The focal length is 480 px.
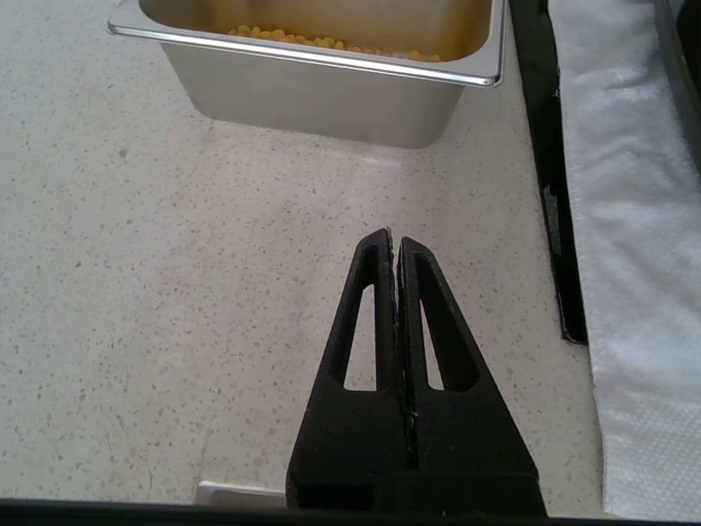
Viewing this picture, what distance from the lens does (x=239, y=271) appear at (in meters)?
0.286

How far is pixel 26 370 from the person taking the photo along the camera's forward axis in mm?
261

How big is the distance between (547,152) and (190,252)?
0.243m

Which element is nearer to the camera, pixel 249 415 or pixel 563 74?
pixel 249 415

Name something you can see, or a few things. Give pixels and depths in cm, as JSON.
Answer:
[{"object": "steel tray", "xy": [327, 94], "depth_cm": 28.7}, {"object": "counter", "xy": [57, 256], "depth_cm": 29.1}, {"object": "towel", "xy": [648, 293], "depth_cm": 27.7}]

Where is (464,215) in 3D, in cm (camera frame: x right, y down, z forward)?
(7.3, -3.0, 30.4)

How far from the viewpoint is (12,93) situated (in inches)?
14.06

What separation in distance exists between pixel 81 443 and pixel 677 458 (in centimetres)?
30.8

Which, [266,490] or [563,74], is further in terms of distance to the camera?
[563,74]

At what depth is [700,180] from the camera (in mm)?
308

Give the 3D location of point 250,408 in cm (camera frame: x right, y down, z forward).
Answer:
(-5.4, 7.8, 25.3)

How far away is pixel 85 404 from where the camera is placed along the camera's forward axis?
9.96 inches

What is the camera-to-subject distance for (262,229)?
0.297m

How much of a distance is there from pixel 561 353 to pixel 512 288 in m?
0.046

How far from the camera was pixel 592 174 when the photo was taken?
307mm

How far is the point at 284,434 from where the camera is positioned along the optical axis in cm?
24.7

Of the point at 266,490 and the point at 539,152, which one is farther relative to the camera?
the point at 539,152

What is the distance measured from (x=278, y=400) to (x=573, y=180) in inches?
8.92
